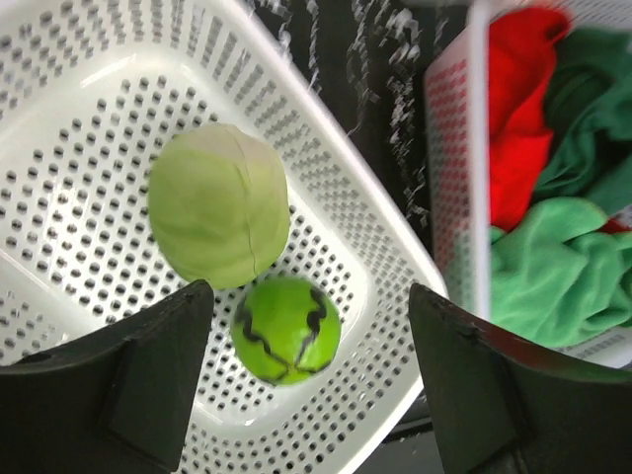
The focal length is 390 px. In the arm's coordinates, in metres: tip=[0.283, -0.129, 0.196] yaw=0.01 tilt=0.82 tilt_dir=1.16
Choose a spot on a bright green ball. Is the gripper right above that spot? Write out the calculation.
Bright green ball: at (287, 329)
Spot straight below the gripper: (251, 253)
Offset right in the picture ≈ 0.029 m
Offset up in the picture ≈ -0.059 m
Picture right, in the arm's axes = (cos(yaw), sin(yaw)) = (cos(0.01), sin(0.01)) = (1.000, 0.010)
Picture up, in the arm's axes = (-sin(yaw), cos(yaw)) = (-0.010, 1.000)
Move = offset right × picture right + offset up × picture up = 0.029 × (1.000, 0.010) + (-0.059) × (-0.010, 1.000) = (0.030, -0.059) m
New position = tip + move = (0.283, -0.129) + (0.030, -0.059) = (0.313, -0.188) m
Distance to move = √(0.030² + (-0.059)²) = 0.066 m
Lined up (within 0.02 m)? 0.066 ≥ 0.02, so no
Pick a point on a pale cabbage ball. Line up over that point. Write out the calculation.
Pale cabbage ball: at (219, 206)
Spot straight below the gripper: (251, 253)
Offset right in the picture ≈ -0.019 m
Offset up in the picture ≈ 0.028 m
Picture right, in the arm's axes = (cos(yaw), sin(yaw)) = (cos(0.01), sin(0.01)) = (1.000, 0.010)
Picture up, in the arm's axes = (-sin(yaw), cos(yaw)) = (-0.010, 1.000)
Move = offset right × picture right + offset up × picture up = -0.019 × (1.000, 0.010) + 0.028 × (-0.010, 1.000) = (-0.019, 0.028) m
New position = tip + move = (0.283, -0.129) + (-0.019, 0.028) = (0.264, -0.101) m
Distance to move = √((-0.019)² + 0.028²) = 0.034 m
Lined up to begin with (within 0.02 m)? 0.034 ≥ 0.02, so no
